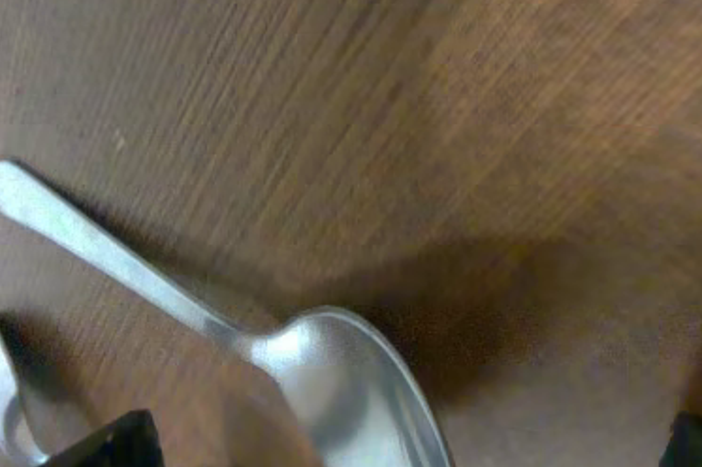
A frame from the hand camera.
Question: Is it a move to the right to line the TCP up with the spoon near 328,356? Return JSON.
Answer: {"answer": false}

